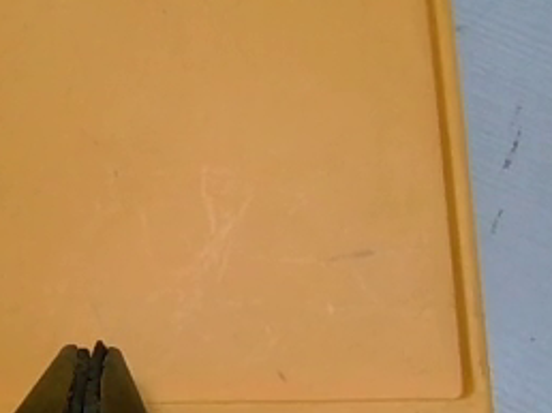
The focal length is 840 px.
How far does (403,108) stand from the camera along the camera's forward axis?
16.8 cm

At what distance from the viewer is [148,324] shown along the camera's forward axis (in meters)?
0.153

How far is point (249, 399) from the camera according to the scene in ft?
0.488

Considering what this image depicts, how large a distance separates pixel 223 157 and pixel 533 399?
26.2 centimetres

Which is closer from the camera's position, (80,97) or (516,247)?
(80,97)

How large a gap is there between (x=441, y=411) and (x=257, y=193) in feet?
0.168

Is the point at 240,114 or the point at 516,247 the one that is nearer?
the point at 240,114

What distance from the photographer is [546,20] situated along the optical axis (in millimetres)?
442

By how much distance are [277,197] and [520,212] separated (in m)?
0.270

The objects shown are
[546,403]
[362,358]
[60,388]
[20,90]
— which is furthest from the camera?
[546,403]

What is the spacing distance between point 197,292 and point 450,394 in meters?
0.048

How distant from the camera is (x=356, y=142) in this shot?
0.543 ft

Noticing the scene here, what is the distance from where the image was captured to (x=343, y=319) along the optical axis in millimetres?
154

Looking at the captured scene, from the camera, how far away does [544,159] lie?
0.417m

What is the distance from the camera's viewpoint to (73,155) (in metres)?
0.166

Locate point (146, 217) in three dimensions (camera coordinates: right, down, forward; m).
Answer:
(-0.025, 0.002, 0.161)

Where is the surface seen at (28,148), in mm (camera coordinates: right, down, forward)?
(-50, -12, 167)

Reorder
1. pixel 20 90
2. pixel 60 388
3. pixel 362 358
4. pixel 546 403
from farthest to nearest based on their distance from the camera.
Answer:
pixel 546 403
pixel 20 90
pixel 362 358
pixel 60 388

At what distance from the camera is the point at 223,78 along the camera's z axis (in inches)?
6.72

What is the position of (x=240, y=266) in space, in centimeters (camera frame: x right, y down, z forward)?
(-0.7, 1.1, 15.7)

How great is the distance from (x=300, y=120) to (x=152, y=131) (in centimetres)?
2.9

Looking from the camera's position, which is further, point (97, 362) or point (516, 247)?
point (516, 247)

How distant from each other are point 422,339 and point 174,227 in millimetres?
49
